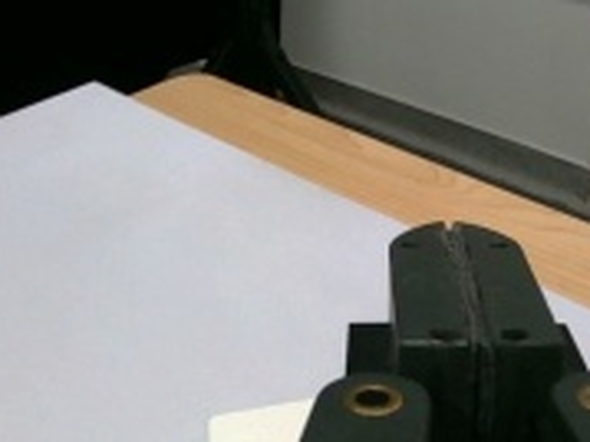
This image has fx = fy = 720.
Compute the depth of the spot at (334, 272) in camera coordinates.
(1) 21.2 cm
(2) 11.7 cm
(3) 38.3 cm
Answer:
3
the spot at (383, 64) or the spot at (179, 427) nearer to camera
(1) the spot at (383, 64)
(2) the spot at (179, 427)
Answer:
2
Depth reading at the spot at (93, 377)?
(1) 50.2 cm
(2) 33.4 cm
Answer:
2
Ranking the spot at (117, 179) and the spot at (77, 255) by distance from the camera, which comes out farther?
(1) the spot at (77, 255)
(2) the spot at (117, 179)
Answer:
2
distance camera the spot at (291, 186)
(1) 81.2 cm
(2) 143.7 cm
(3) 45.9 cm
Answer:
3
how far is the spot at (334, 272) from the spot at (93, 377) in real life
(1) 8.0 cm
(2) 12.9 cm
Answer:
2
